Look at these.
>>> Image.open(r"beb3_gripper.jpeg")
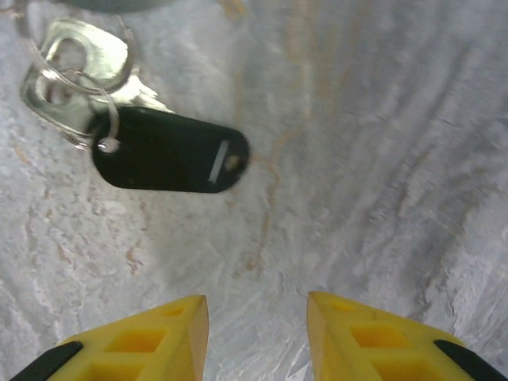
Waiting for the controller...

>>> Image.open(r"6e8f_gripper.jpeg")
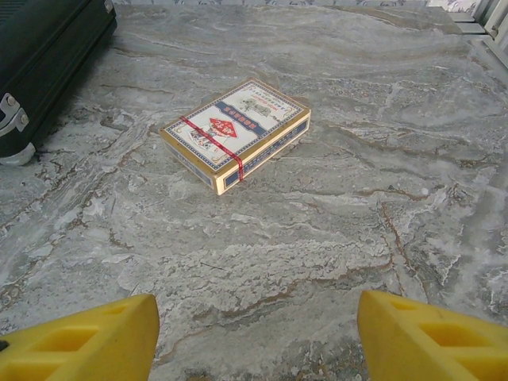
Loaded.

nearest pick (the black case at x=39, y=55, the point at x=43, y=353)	the point at x=43, y=353
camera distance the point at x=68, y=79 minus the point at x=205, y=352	9.6 centimeters
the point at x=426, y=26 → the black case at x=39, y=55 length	36.5 centimeters
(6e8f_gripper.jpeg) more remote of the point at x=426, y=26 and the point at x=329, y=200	the point at x=426, y=26
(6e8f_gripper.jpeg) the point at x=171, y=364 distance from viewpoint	13.6 centimeters
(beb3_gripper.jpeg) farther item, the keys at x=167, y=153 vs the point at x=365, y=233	the point at x=365, y=233
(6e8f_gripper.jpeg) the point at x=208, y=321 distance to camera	14.7 centimeters
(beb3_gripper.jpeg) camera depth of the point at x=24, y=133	7.7 centimeters
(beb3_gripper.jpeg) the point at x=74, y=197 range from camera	9.0 centimeters
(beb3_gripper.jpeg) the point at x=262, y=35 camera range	8.5 centimeters
